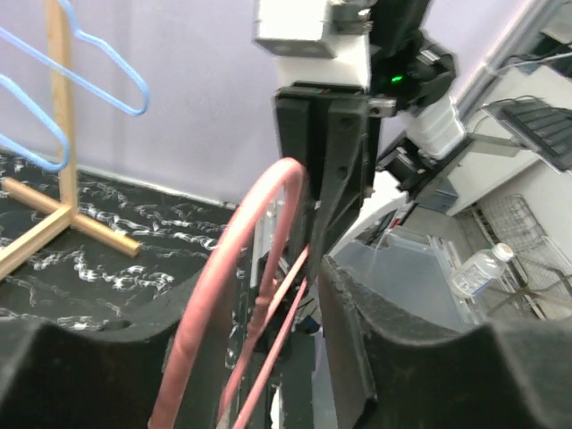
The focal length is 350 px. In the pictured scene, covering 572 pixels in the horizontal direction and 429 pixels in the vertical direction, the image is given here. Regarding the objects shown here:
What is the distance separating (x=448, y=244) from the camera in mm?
1008

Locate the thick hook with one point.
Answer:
(211,280)

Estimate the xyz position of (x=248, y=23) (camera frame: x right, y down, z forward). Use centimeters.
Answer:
(-5.1, -32.3, 58.1)

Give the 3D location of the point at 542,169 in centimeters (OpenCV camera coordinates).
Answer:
(179.7, -32.4, 235.9)

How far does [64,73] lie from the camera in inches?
17.63

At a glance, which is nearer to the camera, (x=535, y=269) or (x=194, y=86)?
(x=194, y=86)

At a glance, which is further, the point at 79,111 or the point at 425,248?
the point at 425,248

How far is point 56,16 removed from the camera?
1.312 feet

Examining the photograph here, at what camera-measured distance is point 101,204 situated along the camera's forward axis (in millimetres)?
690

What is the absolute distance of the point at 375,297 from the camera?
96 millimetres

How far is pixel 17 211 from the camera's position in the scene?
61.5 centimetres

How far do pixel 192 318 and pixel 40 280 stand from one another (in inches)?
23.22

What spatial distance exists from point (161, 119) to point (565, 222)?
2.460 m

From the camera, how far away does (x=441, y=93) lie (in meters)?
0.332

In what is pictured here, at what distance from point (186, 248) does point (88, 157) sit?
323 millimetres

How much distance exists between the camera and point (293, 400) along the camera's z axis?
0.544m

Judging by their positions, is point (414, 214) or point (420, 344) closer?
point (420, 344)

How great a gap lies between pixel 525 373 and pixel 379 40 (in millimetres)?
269
